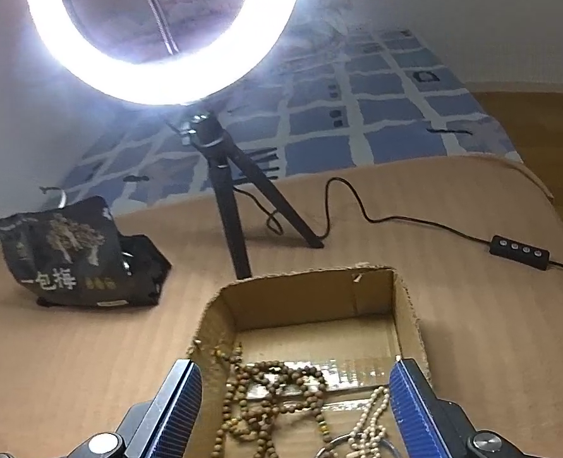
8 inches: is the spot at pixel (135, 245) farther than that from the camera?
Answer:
Yes
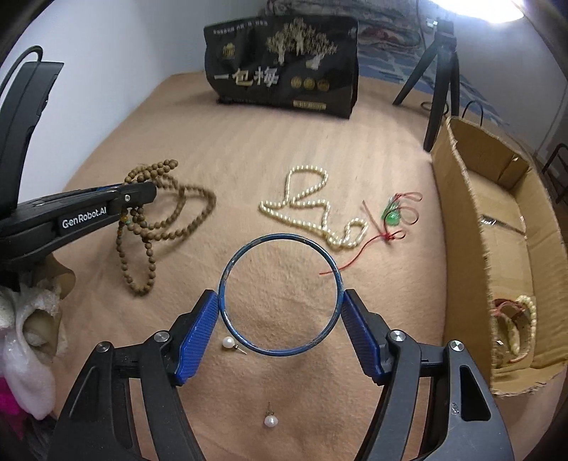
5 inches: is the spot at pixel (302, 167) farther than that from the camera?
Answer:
Yes
